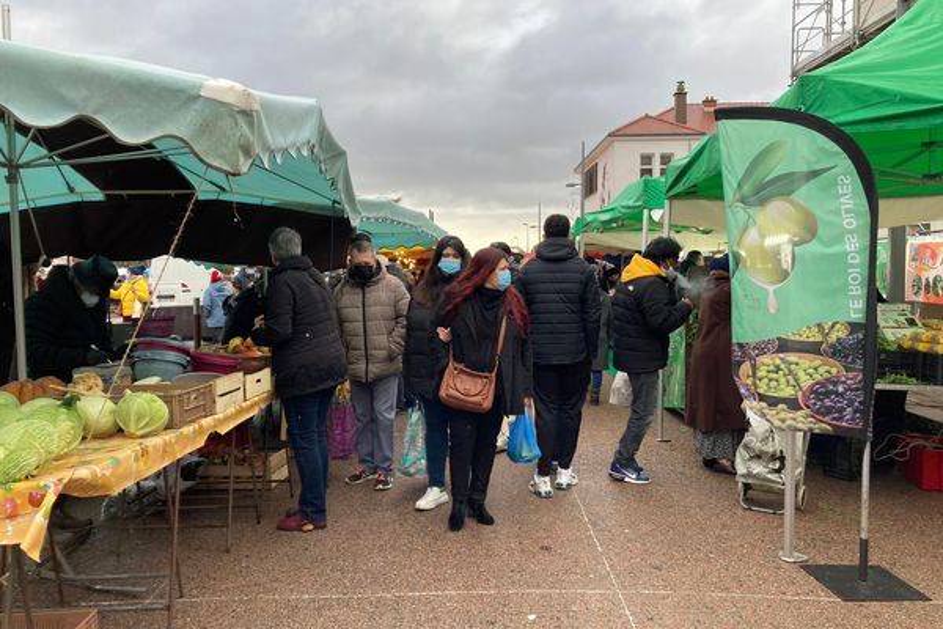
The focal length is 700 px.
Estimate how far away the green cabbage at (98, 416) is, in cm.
291.6
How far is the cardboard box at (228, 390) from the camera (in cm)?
372.3
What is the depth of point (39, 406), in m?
2.797
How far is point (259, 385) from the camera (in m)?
4.188
